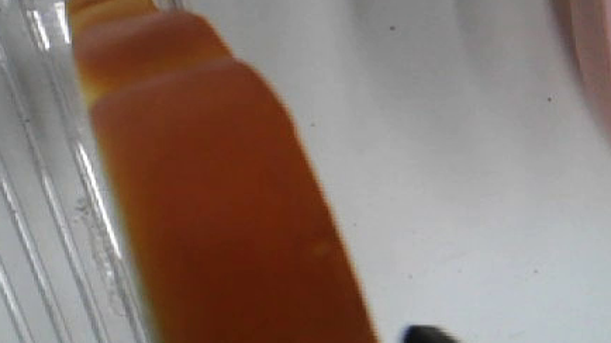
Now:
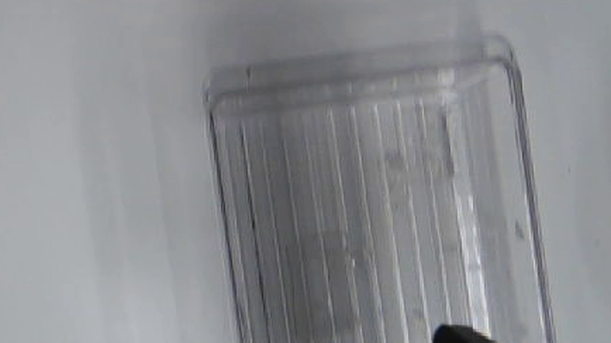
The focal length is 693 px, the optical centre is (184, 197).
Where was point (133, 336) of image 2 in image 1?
out of view
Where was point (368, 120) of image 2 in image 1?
out of view
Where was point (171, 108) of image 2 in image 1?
out of view
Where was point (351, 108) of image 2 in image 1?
out of view
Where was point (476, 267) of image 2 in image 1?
hidden
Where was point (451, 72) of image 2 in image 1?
out of view
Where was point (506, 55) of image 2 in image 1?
out of view
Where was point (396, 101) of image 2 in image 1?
out of view
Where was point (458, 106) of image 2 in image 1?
out of view
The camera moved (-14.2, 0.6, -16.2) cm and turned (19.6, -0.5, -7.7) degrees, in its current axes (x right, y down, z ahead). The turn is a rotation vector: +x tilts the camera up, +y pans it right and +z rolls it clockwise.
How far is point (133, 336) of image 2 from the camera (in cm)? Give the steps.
In image 1: out of view, so can't triangulate
Depth by eye ≈ 35.0 cm
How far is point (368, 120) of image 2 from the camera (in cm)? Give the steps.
In image 1: out of view, so can't triangulate
Depth by eye ≈ 34.8 cm
